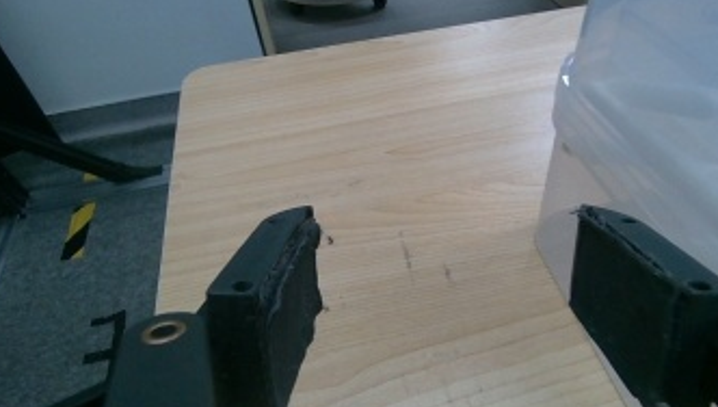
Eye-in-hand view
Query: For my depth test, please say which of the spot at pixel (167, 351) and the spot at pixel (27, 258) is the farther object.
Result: The spot at pixel (27, 258)
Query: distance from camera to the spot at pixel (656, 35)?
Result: About 15.6 centimeters
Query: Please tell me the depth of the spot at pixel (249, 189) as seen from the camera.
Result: About 34.1 centimeters
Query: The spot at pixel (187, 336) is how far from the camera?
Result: About 6.6 centimeters
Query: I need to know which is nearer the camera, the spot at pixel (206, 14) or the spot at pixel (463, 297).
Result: The spot at pixel (463, 297)
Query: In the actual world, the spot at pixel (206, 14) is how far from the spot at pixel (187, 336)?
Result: About 140.4 centimeters
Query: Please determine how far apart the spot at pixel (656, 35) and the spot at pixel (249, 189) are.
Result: About 26.3 centimeters
